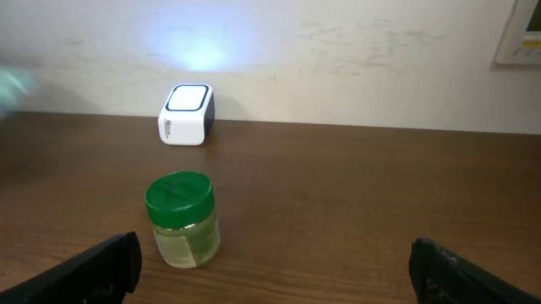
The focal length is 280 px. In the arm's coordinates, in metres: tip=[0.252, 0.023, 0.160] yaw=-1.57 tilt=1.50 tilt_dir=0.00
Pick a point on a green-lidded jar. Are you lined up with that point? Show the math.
Green-lidded jar: at (179, 197)
Spot straight below the gripper: below the picture
Offset right in the picture ~ -0.087 m
Offset up in the picture ~ 0.142 m
Picture right, in the arm's axes = (cos(yaw), sin(yaw)) = (cos(-1.57), sin(-1.57)) = (0.001, -1.000)
Picture up, in the arm's axes = (-sin(yaw), cos(yaw)) = (1.000, 0.001)
Move = offset right * picture right + offset up * picture up = -0.087 * (0.001, -1.000) + 0.142 * (1.000, 0.001) = (0.142, 0.087) m
Target = tip + move = (0.252, 0.023) + (0.142, 0.087) = (0.394, 0.110) m
Length of the move = sqrt(0.142**2 + 0.087**2) = 0.167 m
Lined up (within 0.02 m)? 0.167 >= 0.02, so no
